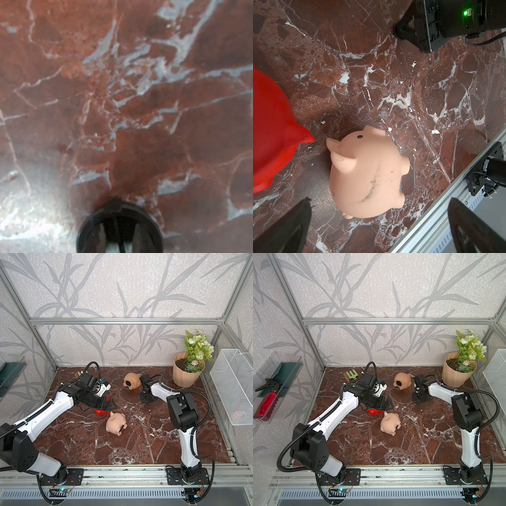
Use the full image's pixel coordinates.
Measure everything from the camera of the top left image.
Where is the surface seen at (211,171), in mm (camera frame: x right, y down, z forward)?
(35, 17, 97)

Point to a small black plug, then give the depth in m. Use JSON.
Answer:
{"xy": [117, 214], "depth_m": 0.096}

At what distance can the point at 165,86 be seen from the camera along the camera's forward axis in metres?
0.089

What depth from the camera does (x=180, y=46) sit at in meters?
0.086

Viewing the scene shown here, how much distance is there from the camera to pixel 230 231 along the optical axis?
103 millimetres

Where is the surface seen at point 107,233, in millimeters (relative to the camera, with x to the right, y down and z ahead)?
(-9, 42, 100)

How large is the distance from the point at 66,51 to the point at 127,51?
24 millimetres

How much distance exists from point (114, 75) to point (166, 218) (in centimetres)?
6.1

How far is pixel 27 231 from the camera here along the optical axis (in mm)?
103

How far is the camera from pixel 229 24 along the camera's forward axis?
0.084 meters

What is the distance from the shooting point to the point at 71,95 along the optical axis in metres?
0.089

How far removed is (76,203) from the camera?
10.0cm

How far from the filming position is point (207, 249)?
0.105 m

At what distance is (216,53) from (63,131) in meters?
0.067

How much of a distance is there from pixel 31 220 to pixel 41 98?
0.051 metres
